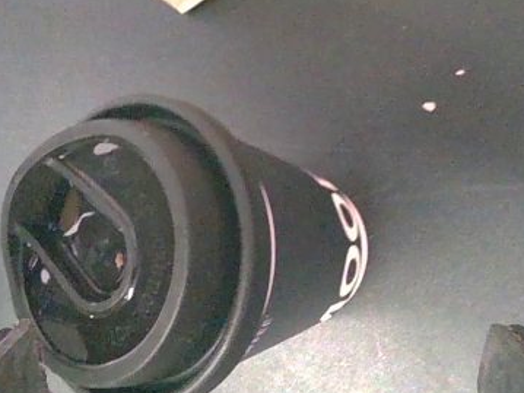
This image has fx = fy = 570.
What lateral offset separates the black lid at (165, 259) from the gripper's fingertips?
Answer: 23 mm to the left
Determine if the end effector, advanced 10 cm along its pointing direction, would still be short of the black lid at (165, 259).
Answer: No
